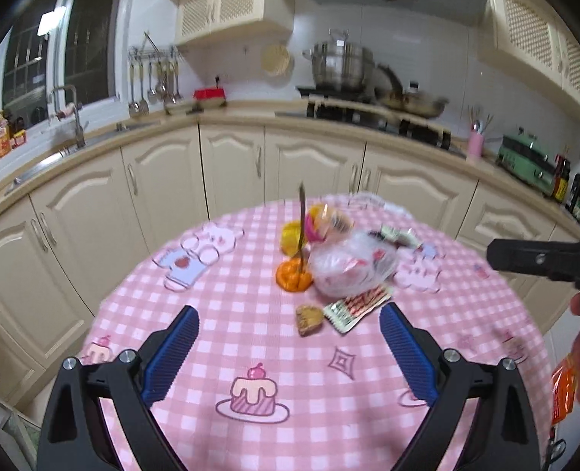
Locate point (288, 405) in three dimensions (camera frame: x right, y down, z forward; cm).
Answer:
(-0.1, 12.9, 14.4)

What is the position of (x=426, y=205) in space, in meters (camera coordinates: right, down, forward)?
(0.468, -0.105, 0.704)

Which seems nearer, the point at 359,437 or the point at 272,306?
the point at 359,437

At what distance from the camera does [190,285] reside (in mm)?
238

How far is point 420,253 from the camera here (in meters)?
0.30

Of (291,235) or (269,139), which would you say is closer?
(291,235)

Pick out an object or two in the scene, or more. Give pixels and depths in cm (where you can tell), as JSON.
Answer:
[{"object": "sink", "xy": [48, 163]}, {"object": "brown food scrap", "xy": [308, 319], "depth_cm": 19.9}, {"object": "orange packet", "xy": [562, 391]}, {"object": "thin skewer", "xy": [302, 224], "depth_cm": 24.9}, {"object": "crumpled clear plastic bag", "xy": [353, 267]}, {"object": "red-checked sachet", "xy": [359, 305], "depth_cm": 22.0}]

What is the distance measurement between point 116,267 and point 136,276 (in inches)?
33.28

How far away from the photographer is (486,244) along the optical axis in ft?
2.06

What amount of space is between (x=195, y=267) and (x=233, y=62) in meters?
1.69

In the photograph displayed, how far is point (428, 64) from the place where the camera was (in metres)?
0.81

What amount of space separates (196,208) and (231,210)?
0.21 m

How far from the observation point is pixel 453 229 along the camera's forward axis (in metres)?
0.68

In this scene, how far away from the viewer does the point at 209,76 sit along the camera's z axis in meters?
1.45

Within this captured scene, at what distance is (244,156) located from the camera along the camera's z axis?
38.92 inches

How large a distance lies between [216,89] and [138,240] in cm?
115.3

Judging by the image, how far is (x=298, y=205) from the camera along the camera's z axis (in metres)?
0.40

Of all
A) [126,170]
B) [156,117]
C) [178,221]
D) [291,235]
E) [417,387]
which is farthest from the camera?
[156,117]
